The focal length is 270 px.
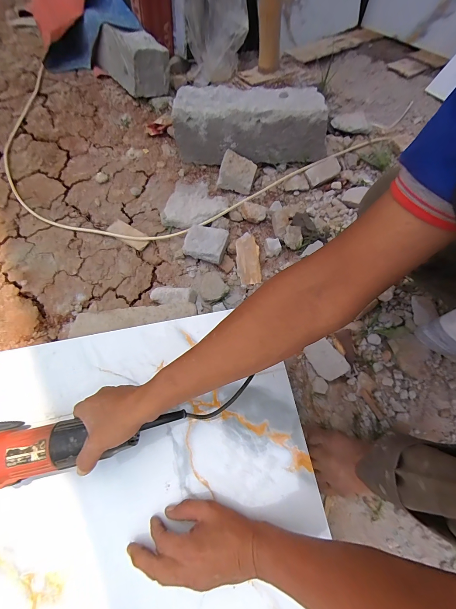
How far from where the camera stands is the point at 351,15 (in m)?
1.32

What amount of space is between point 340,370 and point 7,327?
2.383ft

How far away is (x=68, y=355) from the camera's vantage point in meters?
0.48

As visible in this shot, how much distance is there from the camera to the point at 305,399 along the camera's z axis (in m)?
0.56

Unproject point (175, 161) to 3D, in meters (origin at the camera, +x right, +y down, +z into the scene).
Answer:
(-0.167, -0.452, 0.869)

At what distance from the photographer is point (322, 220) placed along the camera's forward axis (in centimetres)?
75.5

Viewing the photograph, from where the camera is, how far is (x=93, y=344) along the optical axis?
49.0 centimetres

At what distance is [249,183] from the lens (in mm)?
770

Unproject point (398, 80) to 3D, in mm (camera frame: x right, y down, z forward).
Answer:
(665, -872, 1069)

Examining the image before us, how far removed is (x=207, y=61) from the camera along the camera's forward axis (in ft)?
3.63

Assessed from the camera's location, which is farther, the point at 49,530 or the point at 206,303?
the point at 206,303

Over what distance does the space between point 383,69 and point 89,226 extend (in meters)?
1.31

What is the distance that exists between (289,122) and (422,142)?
24.47 inches

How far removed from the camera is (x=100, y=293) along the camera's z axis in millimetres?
654

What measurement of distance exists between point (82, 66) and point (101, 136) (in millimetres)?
365

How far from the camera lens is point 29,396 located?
0.46m

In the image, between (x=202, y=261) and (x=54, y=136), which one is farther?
(x=54, y=136)

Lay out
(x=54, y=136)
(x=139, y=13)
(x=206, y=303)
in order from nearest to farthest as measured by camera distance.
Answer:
(x=206, y=303) → (x=54, y=136) → (x=139, y=13)

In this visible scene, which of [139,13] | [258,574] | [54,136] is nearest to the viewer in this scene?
[258,574]

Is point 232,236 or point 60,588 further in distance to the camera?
point 232,236

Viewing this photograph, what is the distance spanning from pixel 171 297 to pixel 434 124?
526 mm

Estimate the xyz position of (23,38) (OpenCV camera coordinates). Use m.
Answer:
(-0.792, -1.027, 1.061)

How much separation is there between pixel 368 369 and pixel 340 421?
0.403 ft
